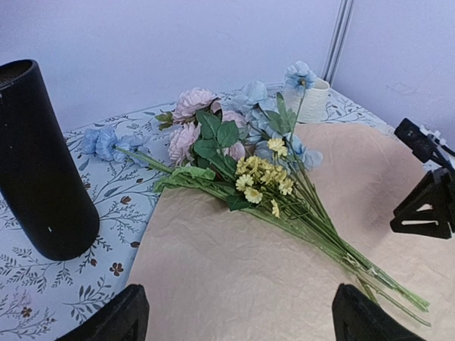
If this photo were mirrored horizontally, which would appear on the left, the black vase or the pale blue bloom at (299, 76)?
the pale blue bloom
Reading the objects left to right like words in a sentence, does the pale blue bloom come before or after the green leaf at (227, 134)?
after
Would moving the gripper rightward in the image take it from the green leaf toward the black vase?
no
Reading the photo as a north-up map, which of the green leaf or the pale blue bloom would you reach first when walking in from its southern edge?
the green leaf
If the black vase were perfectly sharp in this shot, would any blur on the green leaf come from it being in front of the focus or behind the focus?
behind the focus
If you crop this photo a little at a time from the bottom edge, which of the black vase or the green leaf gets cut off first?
the black vase
